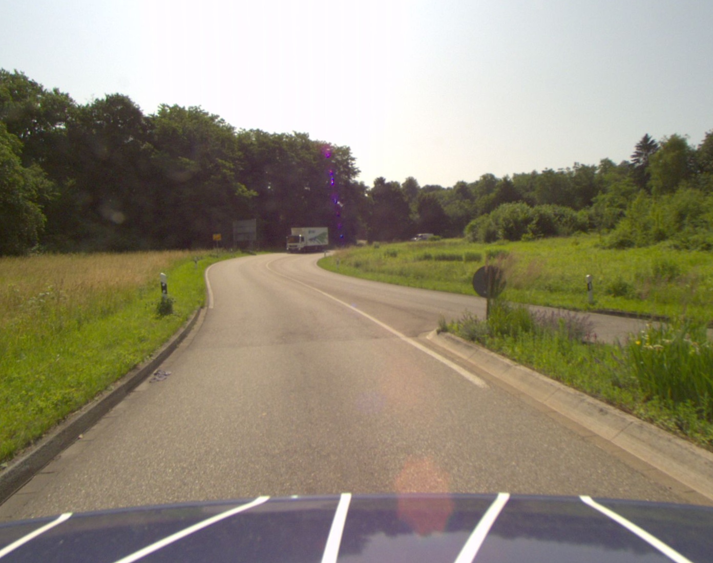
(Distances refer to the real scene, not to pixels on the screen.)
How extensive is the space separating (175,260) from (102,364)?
29.2m

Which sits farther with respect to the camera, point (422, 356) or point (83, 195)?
point (83, 195)

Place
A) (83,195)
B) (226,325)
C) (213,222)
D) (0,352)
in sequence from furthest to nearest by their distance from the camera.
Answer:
1. (213,222)
2. (83,195)
3. (226,325)
4. (0,352)

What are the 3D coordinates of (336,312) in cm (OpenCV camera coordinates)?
(-60, 88, 1331)

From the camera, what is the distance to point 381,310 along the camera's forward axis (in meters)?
13.8

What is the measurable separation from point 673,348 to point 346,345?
5.22 m

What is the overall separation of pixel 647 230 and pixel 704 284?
1729 cm

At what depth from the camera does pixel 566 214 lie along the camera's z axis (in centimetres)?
5042

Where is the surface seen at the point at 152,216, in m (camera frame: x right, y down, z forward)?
(-27.56, -8.82, 61.71)

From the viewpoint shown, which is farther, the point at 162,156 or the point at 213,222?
the point at 213,222

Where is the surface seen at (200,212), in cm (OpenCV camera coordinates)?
(-2260, -1002, 6616)

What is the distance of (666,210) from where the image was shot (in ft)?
103

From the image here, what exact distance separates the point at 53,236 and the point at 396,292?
44.5 metres

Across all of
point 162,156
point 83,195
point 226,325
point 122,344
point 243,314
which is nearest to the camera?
point 122,344

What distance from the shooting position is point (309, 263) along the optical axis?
145 feet

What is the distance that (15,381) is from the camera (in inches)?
231

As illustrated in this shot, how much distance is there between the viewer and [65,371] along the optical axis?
631 centimetres

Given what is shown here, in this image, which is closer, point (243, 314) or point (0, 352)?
point (0, 352)

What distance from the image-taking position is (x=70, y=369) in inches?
253

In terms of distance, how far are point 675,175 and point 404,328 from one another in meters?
85.1

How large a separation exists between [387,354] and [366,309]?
6223 millimetres

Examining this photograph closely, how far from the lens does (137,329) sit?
9.40 metres

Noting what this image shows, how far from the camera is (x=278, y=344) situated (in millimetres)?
9012
